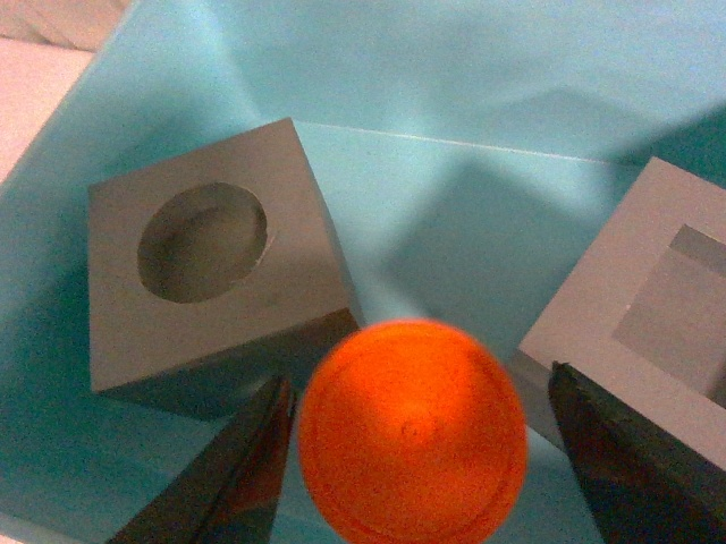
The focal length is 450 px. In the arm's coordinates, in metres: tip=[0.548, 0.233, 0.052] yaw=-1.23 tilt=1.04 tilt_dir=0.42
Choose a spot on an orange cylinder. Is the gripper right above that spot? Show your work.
Orange cylinder: pixel (411, 432)
Where the gripper would land: (399, 378)
Offset right in the image ≈ 0.002 m
Offset up in the image ≈ -0.011 m
Image right, in the arm's axes = (cos(yaw), sin(yaw)) = (cos(-1.23), sin(-1.23)) = (0.334, -0.942)
Image up, in the arm's axes = (-sin(yaw), cos(yaw)) = (0.942, 0.334)
Move = offset right × image right + offset up × image up = 0.002 × (0.334, -0.942) + (-0.011) × (0.942, 0.334) = (-0.010, -0.006) m
Goal = tip + move = (0.548, 0.233) + (-0.010, -0.006) = (0.538, 0.227) m
Length of the move = √((-0.010)² + (-0.006)²) = 0.012 m
Lined up (within 0.02 m)? 0.012 < 0.02, so yes
